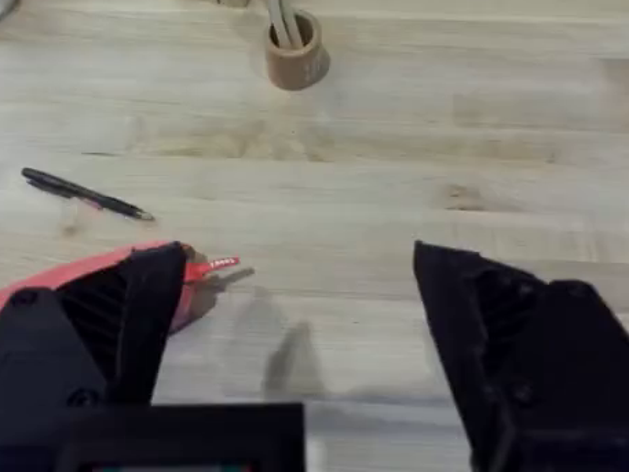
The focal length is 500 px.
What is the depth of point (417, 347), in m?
0.443
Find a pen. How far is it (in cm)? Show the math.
Location: (44, 182)
Edges: (22, 174), (153, 218)
Apparent size = √((153 − 22)² + (218 − 174)²) = 138 px
Physical size ≈ 14.2 cm
Depth = focal length × physical size ÷ apparent size = 500 × 14.2 ÷ 138 = 51.4 cm
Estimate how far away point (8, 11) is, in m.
0.586
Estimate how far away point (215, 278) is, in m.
0.470
